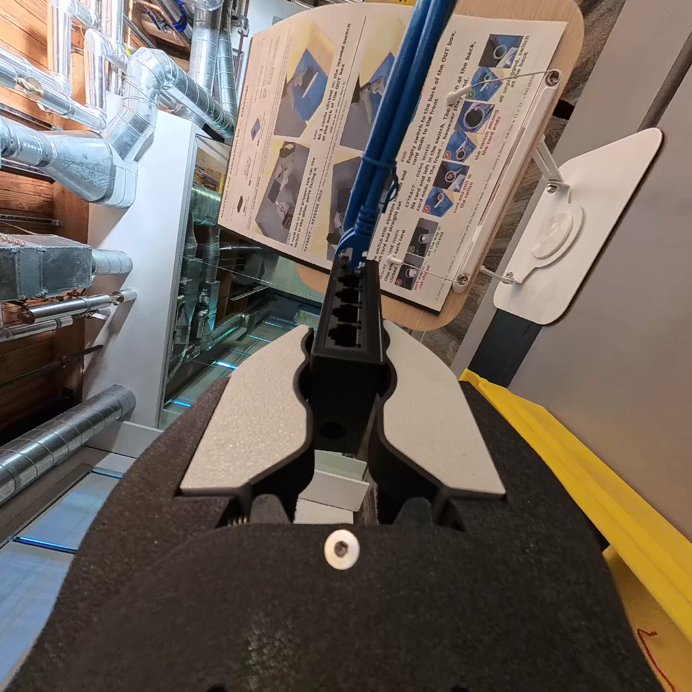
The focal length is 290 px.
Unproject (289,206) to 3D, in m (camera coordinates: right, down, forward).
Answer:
(-0.078, -0.193, 0.402)

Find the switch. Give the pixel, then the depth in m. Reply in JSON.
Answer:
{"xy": [346, 337], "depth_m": 0.106}

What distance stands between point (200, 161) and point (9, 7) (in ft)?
4.425

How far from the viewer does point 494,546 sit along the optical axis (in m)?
0.054

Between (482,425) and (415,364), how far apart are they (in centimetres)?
3.0

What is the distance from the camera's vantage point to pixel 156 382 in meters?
2.963

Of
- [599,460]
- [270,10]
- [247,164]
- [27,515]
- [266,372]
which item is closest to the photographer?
[266,372]

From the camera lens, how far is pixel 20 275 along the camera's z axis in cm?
168.4

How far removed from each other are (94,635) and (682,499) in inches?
12.74

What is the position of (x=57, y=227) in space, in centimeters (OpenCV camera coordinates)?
(-251.1, -102.7, 252.6)

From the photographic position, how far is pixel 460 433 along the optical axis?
0.248 ft

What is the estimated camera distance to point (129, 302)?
270.8 cm

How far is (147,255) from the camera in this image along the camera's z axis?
258.0 centimetres

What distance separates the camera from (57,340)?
284.0cm

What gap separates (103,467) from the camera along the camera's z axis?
9.467ft

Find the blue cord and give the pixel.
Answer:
(378,157)

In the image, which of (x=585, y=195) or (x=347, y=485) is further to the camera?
(x=347, y=485)

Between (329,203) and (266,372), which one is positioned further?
(329,203)

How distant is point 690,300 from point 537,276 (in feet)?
0.613
